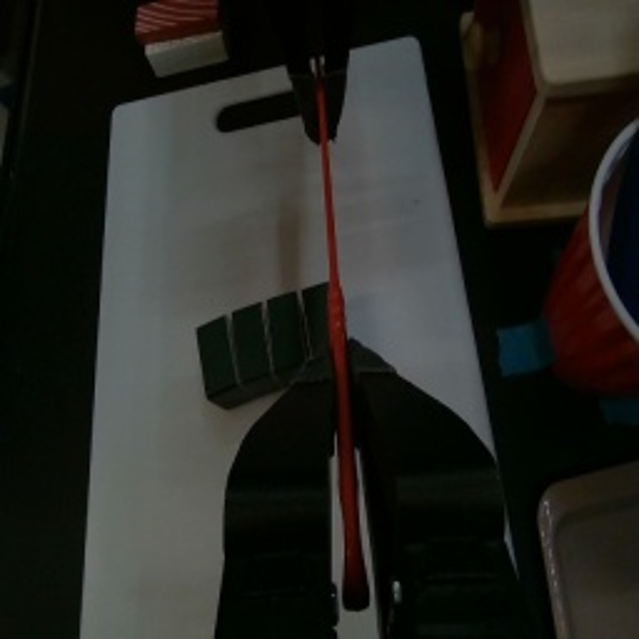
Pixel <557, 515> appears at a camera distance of 9.4 inches.
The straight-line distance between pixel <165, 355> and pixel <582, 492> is 11.7 inches.
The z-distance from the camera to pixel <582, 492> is 9.4 inches.
